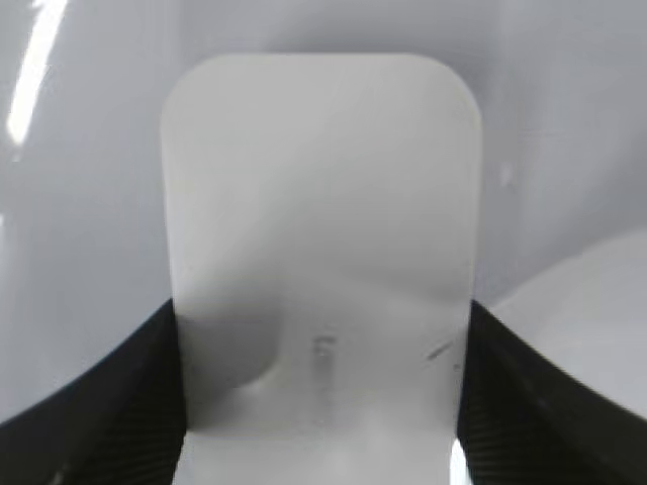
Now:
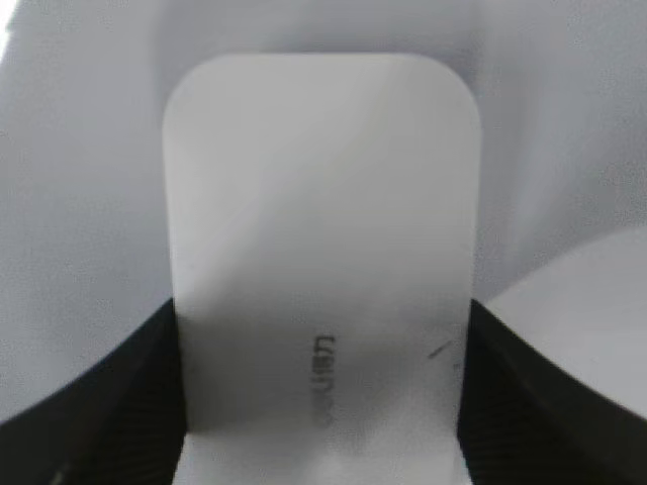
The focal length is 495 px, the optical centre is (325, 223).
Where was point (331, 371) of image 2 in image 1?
moved
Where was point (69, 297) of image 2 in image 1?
out of view
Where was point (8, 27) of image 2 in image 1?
out of view
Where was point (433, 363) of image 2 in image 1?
moved
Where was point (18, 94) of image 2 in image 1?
out of view
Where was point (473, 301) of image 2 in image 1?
on the gripper
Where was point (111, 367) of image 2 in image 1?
on the gripper
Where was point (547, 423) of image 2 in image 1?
on the gripper
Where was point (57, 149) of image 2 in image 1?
out of view
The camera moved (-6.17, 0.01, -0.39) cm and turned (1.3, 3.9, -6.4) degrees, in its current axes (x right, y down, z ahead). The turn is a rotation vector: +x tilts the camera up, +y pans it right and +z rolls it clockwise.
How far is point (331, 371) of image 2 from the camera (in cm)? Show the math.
Same point in image 1: it moved, so can't triangulate
Depth by eye ≈ 10.6 cm
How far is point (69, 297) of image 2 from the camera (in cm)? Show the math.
Same point in image 1: out of view, so can't triangulate
Depth by eye ≈ 14.0 cm
